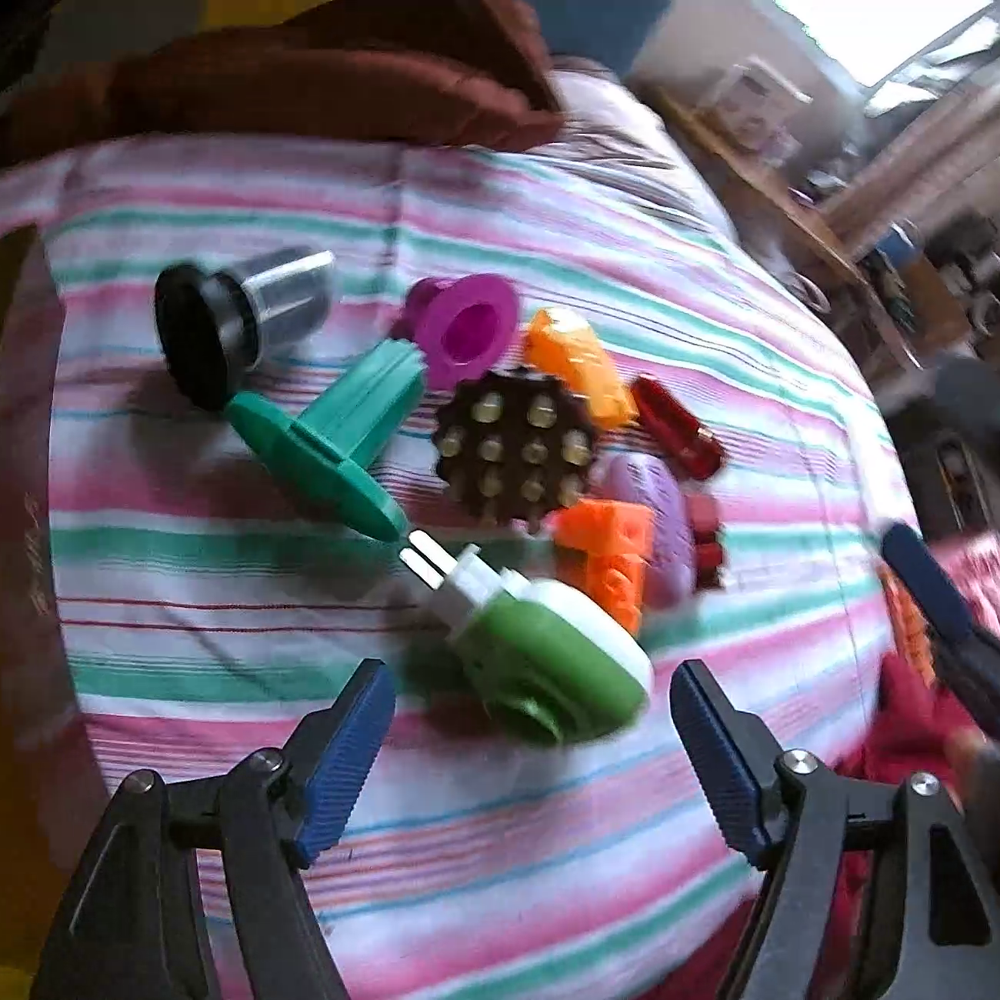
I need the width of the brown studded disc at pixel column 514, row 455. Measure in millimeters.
58
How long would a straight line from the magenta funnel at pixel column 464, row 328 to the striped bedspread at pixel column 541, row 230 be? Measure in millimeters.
156
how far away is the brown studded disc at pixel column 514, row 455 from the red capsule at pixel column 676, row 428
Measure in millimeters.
122
